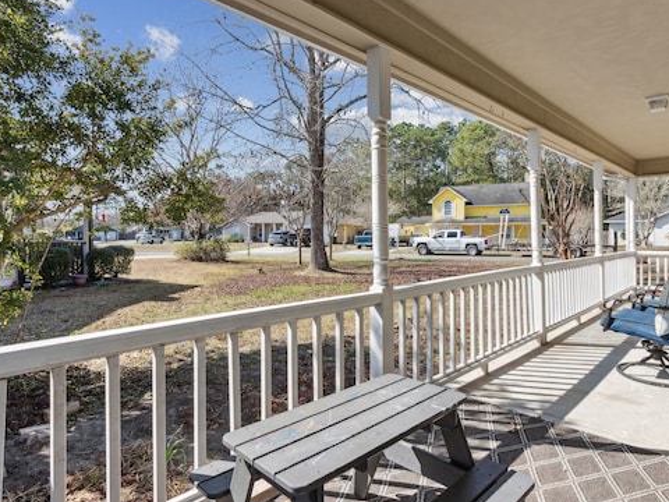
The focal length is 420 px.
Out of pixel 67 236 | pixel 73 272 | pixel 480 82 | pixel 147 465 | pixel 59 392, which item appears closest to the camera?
pixel 59 392

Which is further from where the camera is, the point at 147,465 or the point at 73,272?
the point at 73,272

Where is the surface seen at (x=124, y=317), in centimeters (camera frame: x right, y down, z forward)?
(-299, 94, 634)

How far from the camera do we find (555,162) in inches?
449

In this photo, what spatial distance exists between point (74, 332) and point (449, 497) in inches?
215

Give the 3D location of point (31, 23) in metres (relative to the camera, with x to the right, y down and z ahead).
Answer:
(-2.40, -1.82, 3.48)

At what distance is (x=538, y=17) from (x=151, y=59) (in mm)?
3831

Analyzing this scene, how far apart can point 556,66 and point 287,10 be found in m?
2.57

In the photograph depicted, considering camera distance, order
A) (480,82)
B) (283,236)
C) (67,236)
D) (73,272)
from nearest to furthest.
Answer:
(480,82) < (67,236) < (73,272) < (283,236)

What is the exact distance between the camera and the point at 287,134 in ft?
27.5

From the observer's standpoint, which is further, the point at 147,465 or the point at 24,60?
the point at 24,60

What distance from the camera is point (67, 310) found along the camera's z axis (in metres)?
6.57

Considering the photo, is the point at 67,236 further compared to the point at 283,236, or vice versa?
the point at 283,236

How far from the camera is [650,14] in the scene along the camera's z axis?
2617mm

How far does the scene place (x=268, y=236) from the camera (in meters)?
14.7

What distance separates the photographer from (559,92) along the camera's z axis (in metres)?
4.18

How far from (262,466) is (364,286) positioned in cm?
725

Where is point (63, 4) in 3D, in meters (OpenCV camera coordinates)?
(-2.30, -2.10, 3.70)

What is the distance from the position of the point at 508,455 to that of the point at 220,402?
7.71ft

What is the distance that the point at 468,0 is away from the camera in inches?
98.9

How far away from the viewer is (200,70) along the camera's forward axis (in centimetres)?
711

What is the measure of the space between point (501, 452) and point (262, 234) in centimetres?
1283

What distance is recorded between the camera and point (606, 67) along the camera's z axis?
3.48m
